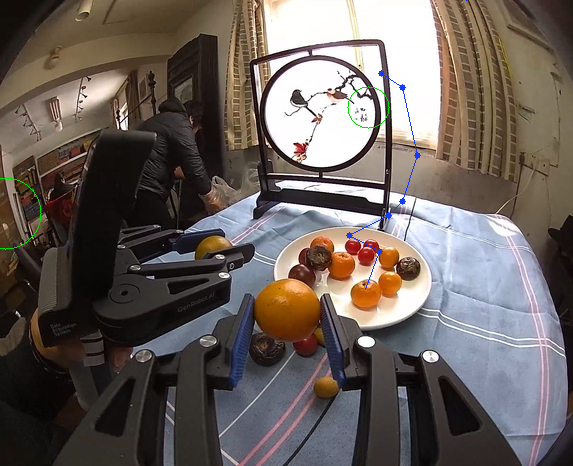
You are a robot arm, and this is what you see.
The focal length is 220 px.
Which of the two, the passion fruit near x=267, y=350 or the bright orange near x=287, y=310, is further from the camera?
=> The passion fruit.
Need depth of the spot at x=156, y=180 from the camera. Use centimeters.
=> ~89.2 cm.
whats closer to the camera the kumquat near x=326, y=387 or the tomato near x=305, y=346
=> The kumquat.
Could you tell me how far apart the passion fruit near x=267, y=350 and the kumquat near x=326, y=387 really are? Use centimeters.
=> ~8.4 cm.
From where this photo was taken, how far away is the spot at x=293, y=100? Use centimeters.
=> ~45.7 cm.
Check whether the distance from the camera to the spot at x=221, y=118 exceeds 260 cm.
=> No.
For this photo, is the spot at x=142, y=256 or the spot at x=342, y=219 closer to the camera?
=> The spot at x=142, y=256.
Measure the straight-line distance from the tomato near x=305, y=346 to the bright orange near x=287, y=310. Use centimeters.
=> ~16.4 cm.
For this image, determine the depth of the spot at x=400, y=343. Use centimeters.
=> ~23.8 cm.
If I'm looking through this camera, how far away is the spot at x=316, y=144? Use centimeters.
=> ~49.9 cm.
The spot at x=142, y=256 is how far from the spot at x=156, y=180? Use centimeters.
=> ~95.5 cm.
